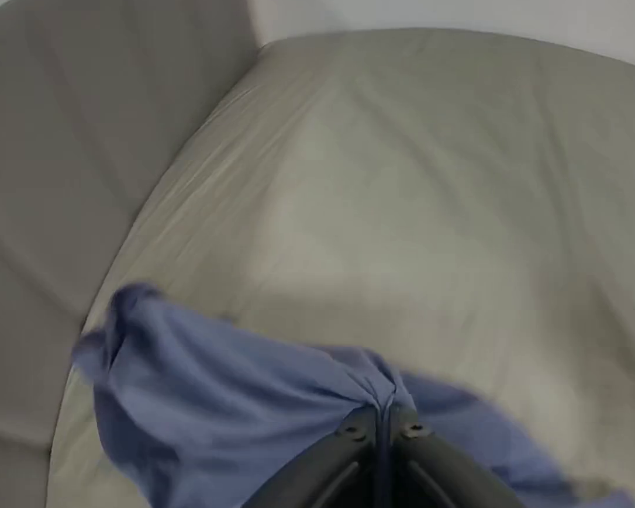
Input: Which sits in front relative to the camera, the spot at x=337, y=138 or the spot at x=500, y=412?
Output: the spot at x=500, y=412
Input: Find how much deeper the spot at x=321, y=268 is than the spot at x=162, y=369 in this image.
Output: 6 centimetres
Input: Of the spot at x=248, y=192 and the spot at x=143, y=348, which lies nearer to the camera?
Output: the spot at x=143, y=348
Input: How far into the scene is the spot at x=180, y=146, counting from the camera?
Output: 53 centimetres
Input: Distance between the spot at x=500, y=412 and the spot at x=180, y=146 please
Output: 58 centimetres
